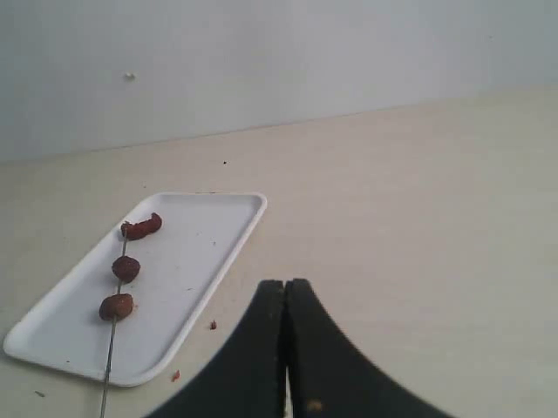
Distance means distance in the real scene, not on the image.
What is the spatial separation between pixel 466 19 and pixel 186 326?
20.18 inches

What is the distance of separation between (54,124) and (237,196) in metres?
0.461

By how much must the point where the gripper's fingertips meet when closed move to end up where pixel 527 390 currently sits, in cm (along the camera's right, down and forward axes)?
(15.3, 8.9, 14.8)

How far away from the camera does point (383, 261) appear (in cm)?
38.9

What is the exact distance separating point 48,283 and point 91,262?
50mm

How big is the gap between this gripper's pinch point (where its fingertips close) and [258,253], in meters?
0.322

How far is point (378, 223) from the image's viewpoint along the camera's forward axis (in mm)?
435

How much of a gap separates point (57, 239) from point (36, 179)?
0.251 meters

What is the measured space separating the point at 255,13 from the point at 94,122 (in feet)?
1.183

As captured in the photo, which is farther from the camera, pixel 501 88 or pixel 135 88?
pixel 135 88

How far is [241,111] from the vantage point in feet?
2.309

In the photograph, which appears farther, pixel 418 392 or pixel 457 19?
pixel 457 19

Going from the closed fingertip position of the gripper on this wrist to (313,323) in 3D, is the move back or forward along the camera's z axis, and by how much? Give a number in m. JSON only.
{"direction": "back", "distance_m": 0.029}

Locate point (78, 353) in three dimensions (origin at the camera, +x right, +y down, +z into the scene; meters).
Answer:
(-0.176, 0.143, 0.383)

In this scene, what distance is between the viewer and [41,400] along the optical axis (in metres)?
0.352

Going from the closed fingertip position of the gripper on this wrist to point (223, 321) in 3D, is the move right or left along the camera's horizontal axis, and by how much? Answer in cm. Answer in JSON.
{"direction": "left", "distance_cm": 4.8}

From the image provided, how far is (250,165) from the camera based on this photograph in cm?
60.7

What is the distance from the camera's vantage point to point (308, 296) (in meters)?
0.104

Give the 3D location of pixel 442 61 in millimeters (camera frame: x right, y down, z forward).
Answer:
(230, -182, 603)

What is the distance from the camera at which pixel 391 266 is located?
0.382 metres

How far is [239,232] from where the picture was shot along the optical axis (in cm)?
47.5

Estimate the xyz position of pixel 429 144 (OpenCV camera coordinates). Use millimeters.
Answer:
(191, -60, 542)

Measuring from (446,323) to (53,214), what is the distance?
0.548 m

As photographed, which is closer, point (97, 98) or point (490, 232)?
point (490, 232)

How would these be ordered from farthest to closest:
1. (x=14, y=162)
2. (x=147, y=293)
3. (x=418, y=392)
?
(x=14, y=162) → (x=147, y=293) → (x=418, y=392)

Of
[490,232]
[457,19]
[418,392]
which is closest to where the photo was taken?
[418,392]

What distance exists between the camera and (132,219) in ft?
1.815
